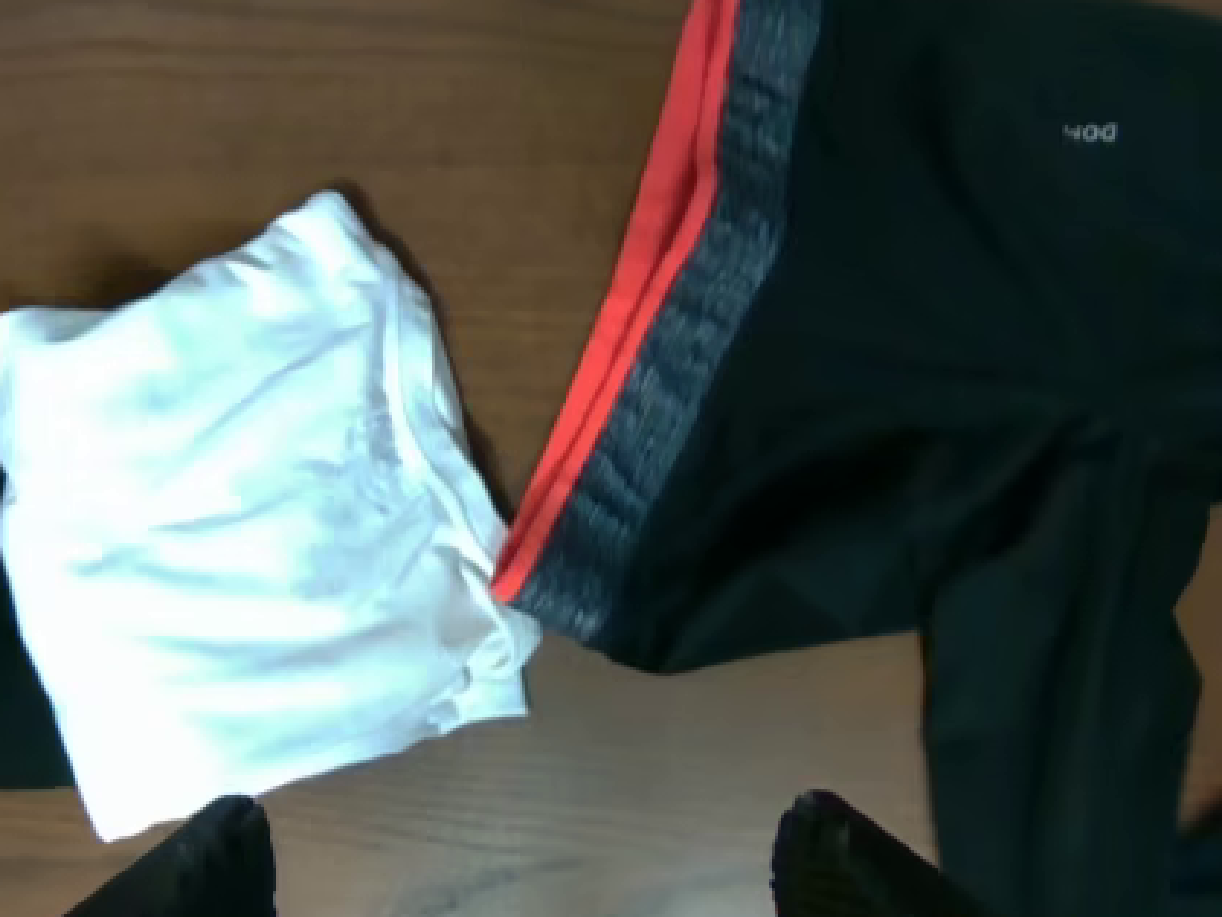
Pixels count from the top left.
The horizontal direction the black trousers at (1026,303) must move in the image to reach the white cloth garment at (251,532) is left.
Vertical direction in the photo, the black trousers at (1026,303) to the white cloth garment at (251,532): down.
